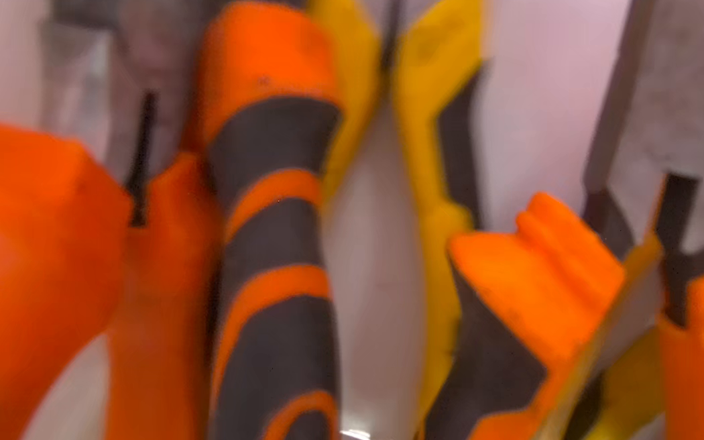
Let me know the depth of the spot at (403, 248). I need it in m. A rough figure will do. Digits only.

0.10

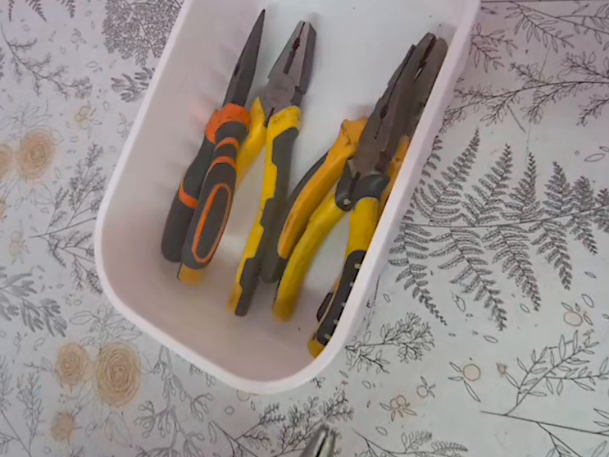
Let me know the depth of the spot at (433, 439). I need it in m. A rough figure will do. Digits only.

0.30

